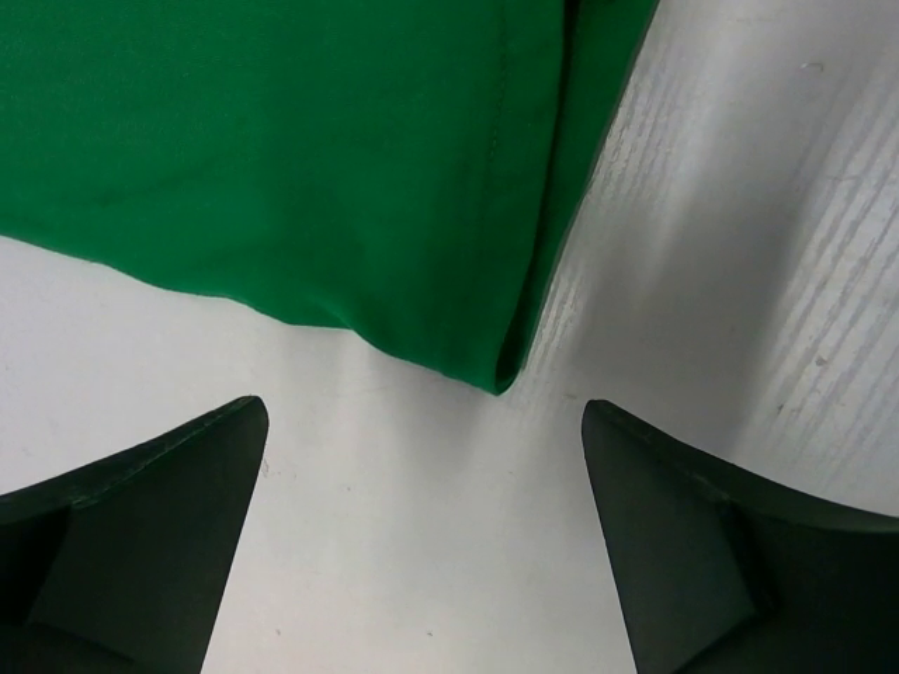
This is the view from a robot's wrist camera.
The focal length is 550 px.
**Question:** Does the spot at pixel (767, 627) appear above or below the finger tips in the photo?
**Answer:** In the photo, the spot at pixel (767, 627) is below the finger tips.

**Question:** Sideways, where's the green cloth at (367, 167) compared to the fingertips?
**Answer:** 1.8 cm to the left.

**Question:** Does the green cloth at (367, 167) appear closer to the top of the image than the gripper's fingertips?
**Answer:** Yes.

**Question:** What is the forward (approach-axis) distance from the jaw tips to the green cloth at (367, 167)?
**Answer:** It's 6.2 cm.

